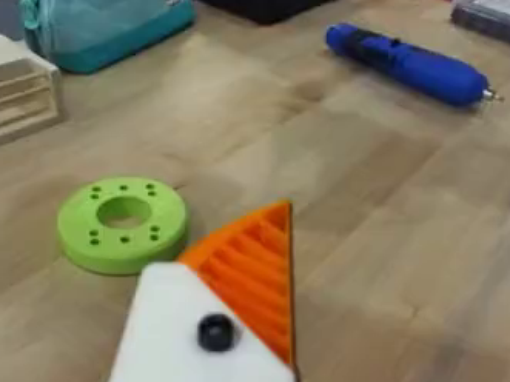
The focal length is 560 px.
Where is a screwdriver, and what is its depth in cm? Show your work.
Position in the image: (407, 65)
Endpoints: (327, 27), (493, 99)
Size in the image = √((493 - 327)² + (99 - 27)²) = 181 px
Actual size ≈ 21.5 cm
Distance = focal length · actual size / size in the image = 560 · 21.5 / 181 = 66.5 cm
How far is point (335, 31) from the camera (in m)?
0.687
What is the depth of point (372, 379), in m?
0.334
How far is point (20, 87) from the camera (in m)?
0.485
